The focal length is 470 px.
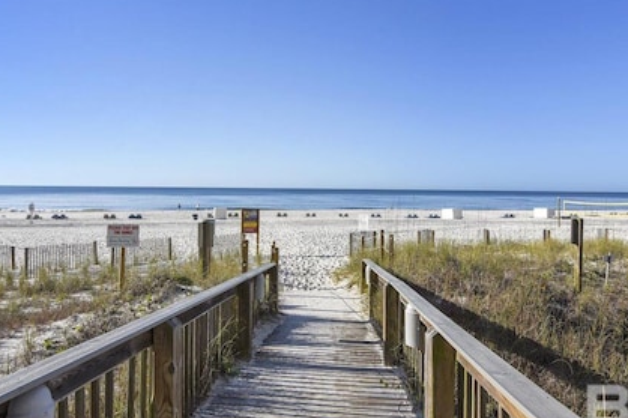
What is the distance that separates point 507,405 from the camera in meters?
1.99

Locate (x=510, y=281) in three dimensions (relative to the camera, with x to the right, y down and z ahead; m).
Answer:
(3.88, 1.44, 9.48)

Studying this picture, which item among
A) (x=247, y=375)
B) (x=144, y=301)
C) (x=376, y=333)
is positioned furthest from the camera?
(x=144, y=301)

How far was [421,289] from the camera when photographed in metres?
9.00

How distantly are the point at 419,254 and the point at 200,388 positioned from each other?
7869mm

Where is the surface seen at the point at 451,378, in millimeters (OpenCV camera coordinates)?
(815, 1006, 2855)

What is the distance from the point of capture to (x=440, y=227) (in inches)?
1136

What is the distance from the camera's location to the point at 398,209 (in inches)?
2128

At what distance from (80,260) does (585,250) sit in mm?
14346

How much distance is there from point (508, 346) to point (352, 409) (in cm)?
378

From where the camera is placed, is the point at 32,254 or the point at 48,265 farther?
the point at 32,254

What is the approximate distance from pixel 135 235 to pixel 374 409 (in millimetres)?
7024

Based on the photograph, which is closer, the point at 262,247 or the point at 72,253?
the point at 72,253

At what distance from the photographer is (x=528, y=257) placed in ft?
37.7

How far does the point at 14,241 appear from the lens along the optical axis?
844 inches

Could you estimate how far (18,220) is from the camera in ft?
113

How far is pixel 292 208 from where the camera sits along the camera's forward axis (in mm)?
59201

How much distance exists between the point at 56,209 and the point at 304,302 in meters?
50.3

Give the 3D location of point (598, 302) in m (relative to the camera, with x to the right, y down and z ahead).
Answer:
(5.16, 1.70, 8.75)

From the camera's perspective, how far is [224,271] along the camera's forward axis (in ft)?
32.7

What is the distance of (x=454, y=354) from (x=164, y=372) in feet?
5.88

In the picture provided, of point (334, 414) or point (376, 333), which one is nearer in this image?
point (334, 414)

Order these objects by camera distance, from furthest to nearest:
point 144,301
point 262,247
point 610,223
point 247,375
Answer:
point 610,223, point 262,247, point 144,301, point 247,375
